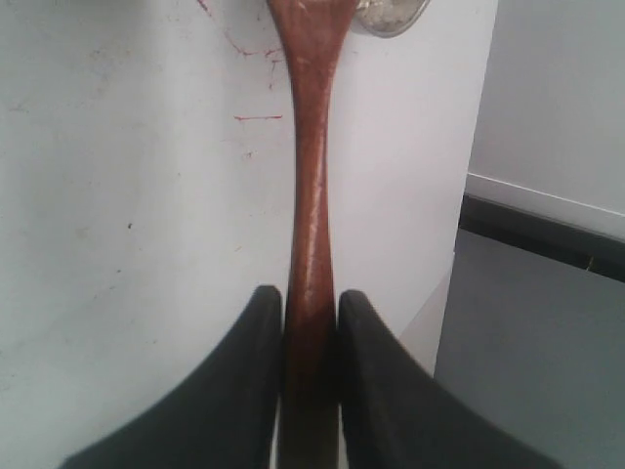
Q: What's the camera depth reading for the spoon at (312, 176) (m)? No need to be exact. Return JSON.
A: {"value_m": 0.11}
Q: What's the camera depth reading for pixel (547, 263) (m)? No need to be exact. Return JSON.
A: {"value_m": 1.09}
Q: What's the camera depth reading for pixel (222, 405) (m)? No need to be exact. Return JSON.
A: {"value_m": 0.07}
